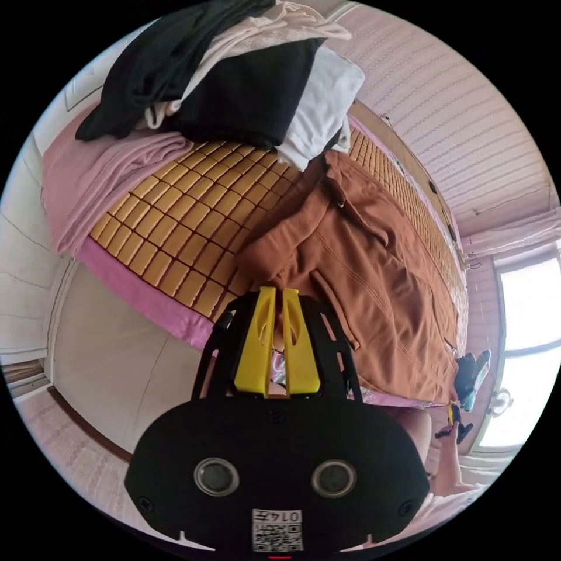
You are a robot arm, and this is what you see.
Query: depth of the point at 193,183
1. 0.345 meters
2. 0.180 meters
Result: 2
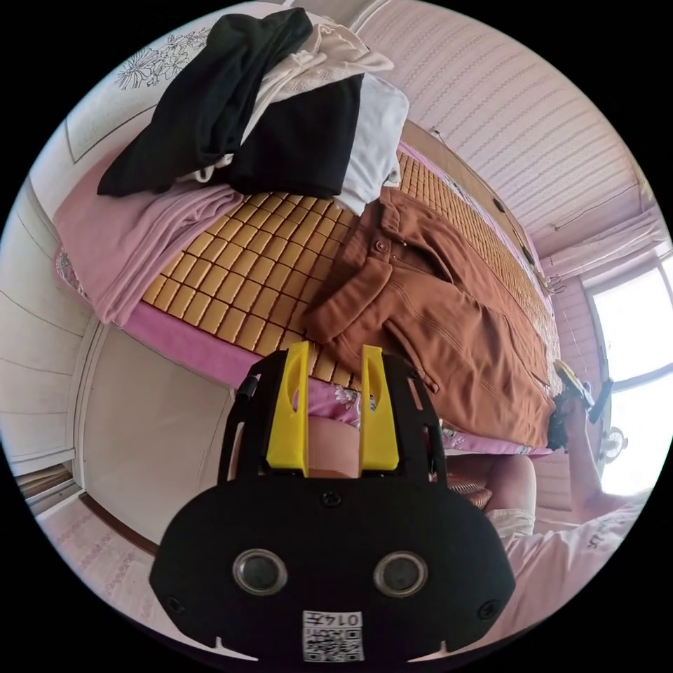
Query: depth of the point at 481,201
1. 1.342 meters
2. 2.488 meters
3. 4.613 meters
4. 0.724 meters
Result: 4
